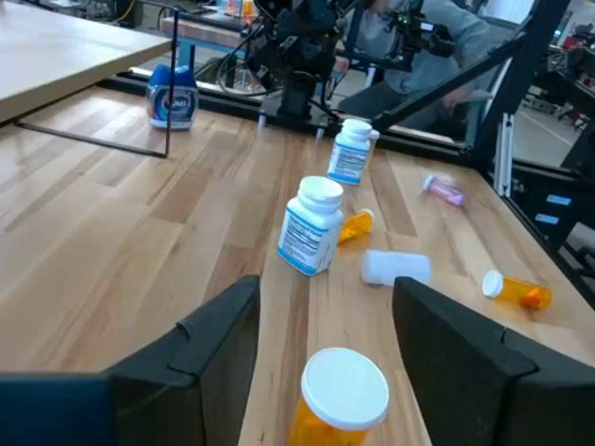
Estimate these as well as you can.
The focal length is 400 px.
Does the white cap at column 342, row 379 fail to be nearer the camera than the orange white-capped bottle at column 502, row 289?
Answer: No.
If I add a logo on one half, which half makes it overlap the orange white-capped bottle at column 502, row 289, left or right?
Answer: Right.
If you convert top-origin pixel y to y-up coordinates using y' = height - y, which has the smaller y', the orange white-capped bottle at column 502, row 289 or the white cap at column 342, row 379?
Answer: The white cap.
In image pixels, stepping by dx = x of the orange white-capped bottle at column 502, row 289 minus x of the white cap at column 342, row 379 moves you which way, left or right?
Answer: Right.
With y pointing up, when moving the mouse from the white cap at column 342, row 379 to the orange white-capped bottle at column 502, row 289, is the vertical offset positive or negative?
Answer: Positive.
